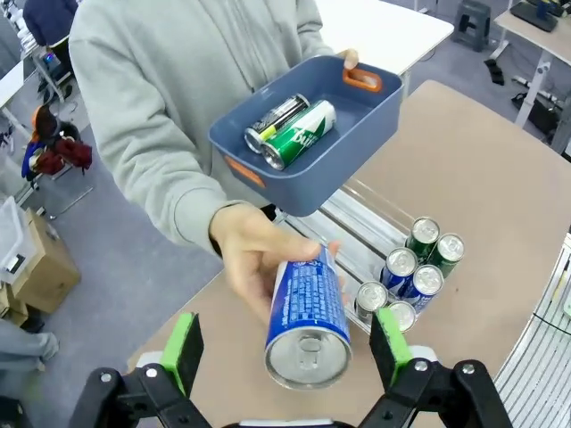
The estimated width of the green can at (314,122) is 2.0 in.
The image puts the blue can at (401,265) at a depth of 19.7 in.
